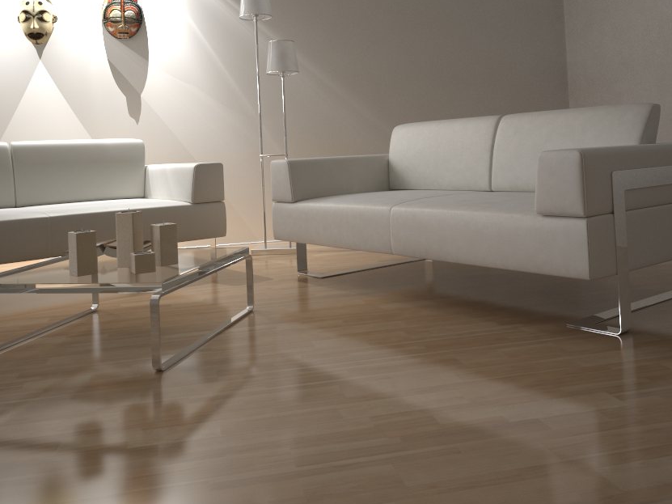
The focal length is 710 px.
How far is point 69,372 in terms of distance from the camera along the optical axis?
216 cm

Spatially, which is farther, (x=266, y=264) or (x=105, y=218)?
(x=266, y=264)

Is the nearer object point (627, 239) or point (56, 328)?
point (627, 239)

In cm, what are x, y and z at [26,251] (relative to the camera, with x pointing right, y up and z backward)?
(-136, 1, -318)

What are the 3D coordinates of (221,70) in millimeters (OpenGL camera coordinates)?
(-788, 1239, -4763)

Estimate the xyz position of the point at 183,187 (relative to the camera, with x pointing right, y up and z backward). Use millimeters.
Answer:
(-790, 337, -3694)

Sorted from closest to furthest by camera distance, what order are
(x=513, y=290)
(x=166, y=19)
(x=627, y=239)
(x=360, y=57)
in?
(x=627, y=239) < (x=513, y=290) < (x=166, y=19) < (x=360, y=57)

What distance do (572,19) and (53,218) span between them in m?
3.94

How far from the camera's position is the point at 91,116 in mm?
4634

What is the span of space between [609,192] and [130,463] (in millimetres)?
1529

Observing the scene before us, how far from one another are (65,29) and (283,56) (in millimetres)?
1529

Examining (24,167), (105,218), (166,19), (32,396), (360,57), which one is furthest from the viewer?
(360,57)

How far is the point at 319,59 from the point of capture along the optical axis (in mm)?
4892

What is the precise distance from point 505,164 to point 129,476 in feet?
7.00

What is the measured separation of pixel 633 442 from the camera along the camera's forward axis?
1484mm

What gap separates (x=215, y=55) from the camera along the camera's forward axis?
15.6ft

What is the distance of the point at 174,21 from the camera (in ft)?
15.3

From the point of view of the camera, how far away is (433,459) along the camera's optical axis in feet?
4.79

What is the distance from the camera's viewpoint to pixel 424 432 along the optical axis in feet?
5.22

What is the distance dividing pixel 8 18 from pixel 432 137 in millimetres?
2935

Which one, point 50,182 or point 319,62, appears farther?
point 319,62

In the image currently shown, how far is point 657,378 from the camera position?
72.5 inches

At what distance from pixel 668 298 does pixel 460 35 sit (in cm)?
301
